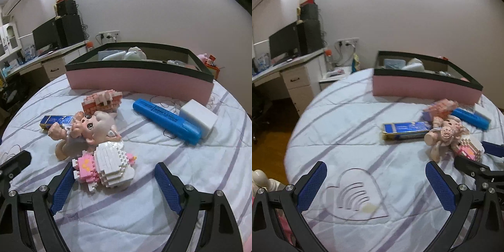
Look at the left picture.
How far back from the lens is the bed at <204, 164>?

106 millimeters

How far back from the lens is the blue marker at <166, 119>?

139 millimeters

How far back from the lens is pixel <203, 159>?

111 millimeters

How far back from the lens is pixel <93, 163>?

98 millimeters

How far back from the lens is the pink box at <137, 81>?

189 millimeters

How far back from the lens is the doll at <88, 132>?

113 millimeters

